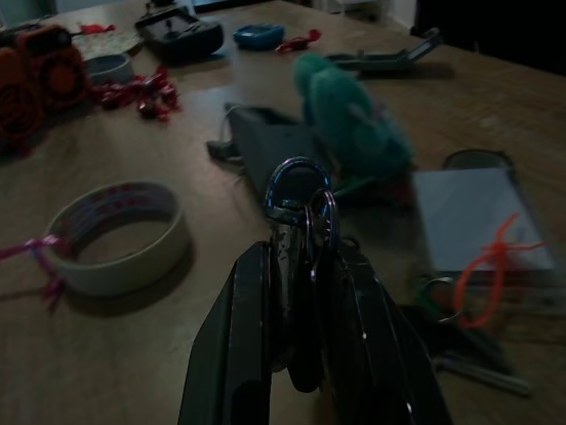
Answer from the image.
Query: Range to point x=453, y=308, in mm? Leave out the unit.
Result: 175
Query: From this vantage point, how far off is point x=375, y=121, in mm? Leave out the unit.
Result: 231
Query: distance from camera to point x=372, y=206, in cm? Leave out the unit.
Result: 25.6
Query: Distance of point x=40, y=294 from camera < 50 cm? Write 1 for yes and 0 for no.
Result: 1
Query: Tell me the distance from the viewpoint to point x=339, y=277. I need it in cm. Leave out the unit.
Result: 8.4
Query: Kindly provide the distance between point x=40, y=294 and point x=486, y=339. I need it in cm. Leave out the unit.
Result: 22.6
